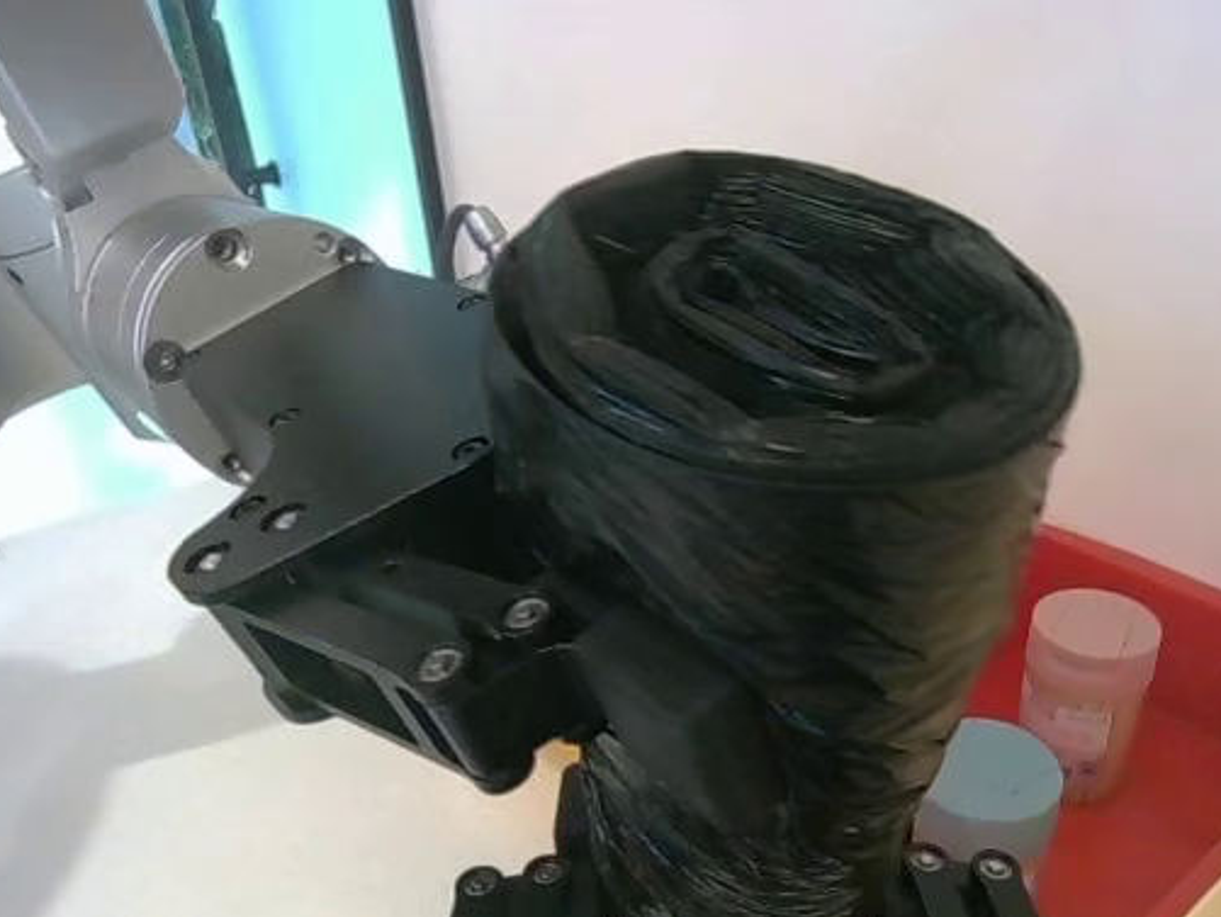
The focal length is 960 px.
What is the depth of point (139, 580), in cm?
59.6
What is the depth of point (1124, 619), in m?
0.384
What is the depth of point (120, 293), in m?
0.178
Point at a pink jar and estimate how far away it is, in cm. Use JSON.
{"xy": [1090, 657], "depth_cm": 36.7}
